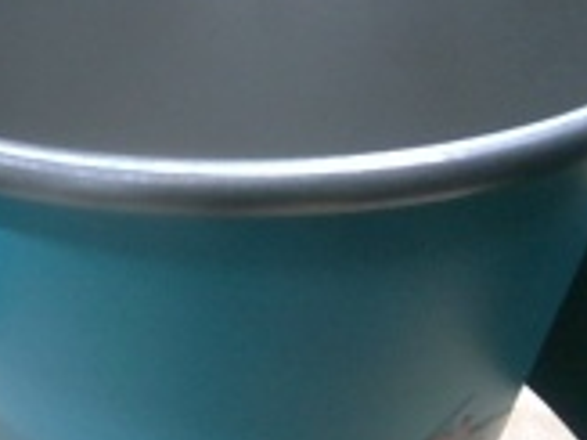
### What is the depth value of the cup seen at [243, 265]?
0.051 m

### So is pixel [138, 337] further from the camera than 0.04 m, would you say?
yep

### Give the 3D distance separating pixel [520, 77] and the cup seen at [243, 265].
0.060 m

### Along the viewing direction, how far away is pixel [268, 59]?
0.131 m

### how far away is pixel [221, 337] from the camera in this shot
0.055 m

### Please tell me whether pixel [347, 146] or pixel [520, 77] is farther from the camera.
pixel [347, 146]

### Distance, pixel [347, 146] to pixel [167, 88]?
0.032 m

